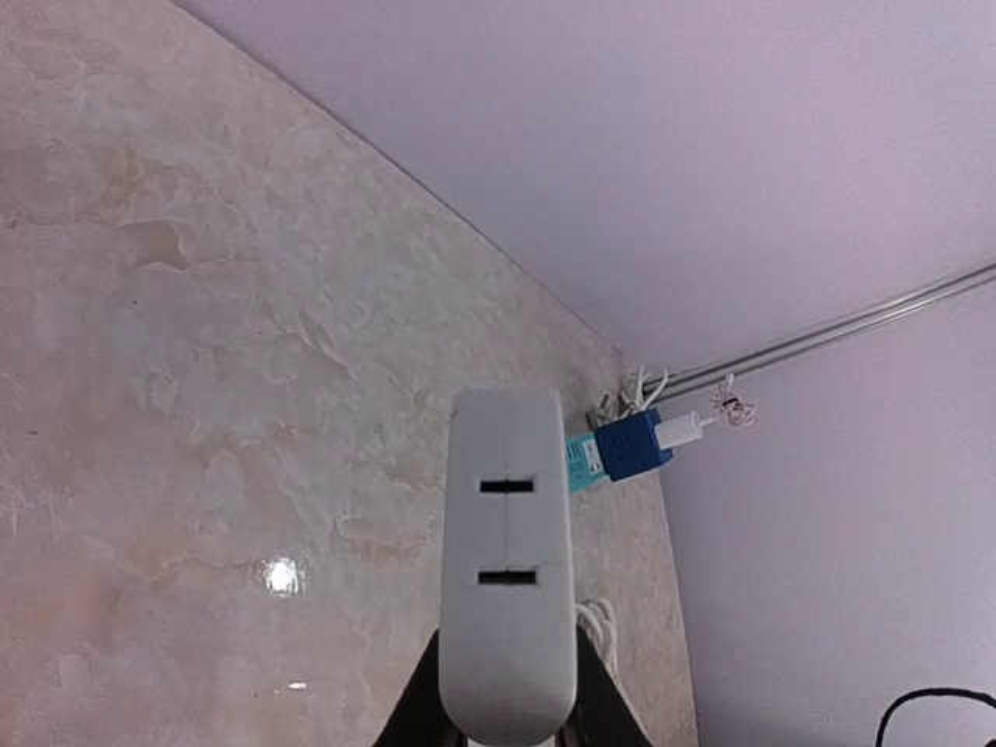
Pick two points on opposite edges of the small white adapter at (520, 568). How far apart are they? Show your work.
True span: about 1.6 cm
Edge pixels: (442, 568), (571, 568)
Span in the image = 571 - 442 = 129 px
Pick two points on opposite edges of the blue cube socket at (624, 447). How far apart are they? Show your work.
True span: about 6.0 cm
Edge pixels: (601, 456), (656, 437)
Span in the image = sqrt((656 - 601)^2 + (456 - 437)^2) = 58 px
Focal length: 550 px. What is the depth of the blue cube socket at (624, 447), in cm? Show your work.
Depth = focal length * true span / span in the image = 550 * 6.0 / 58 = 56.9 cm
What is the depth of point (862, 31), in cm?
33.7
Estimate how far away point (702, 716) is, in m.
0.731
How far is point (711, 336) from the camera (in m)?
0.828
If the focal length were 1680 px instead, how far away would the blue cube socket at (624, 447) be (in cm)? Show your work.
Depth = focal length * true span / span in the image = 1680 * 6.0 / 58 = 173.8 cm
